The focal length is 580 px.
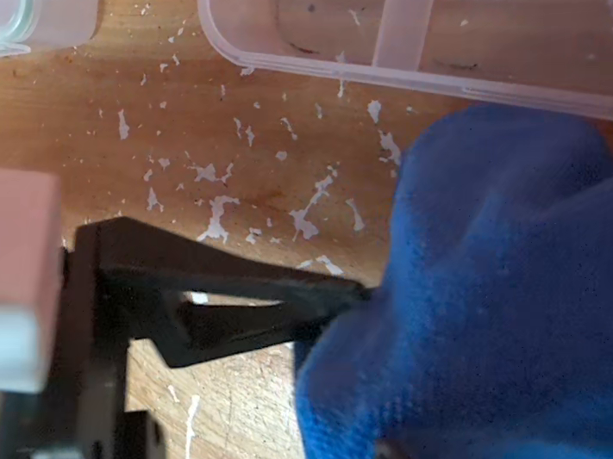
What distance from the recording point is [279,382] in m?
0.328

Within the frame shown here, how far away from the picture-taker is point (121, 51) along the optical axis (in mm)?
375

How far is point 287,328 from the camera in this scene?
0.190 metres

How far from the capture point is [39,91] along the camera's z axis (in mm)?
420

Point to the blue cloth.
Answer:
(574, 356)

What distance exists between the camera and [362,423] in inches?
5.88

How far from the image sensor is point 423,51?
0.288 metres

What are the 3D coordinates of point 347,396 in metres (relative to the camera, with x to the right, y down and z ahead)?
(0.007, 0.035, 0.153)

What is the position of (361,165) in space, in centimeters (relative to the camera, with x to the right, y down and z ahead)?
(2.2, -3.0, 30.4)

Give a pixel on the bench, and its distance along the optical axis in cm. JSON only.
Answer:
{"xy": [126, 141], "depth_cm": 37.7}

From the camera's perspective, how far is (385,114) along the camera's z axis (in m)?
0.298

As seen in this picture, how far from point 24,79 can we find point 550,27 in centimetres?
35.4

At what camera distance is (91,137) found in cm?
39.3
